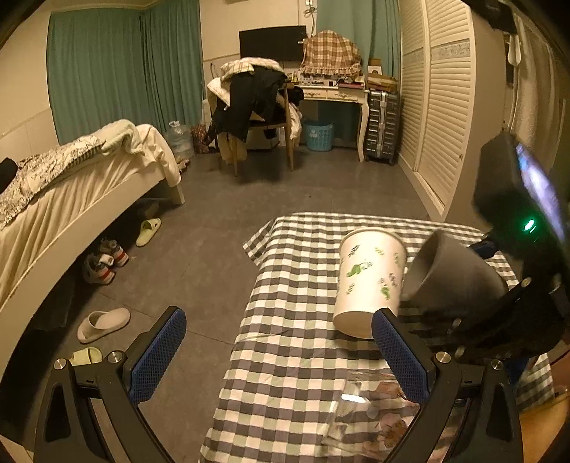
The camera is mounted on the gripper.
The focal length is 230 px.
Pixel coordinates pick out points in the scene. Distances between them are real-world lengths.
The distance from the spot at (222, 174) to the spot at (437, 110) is 1760 millimeters.
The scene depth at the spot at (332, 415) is 126 millimeters.
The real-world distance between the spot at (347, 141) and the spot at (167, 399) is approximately 2556 millimeters.
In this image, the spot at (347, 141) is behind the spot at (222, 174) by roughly 423 millimeters.
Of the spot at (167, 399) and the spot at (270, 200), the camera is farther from the spot at (270, 200).
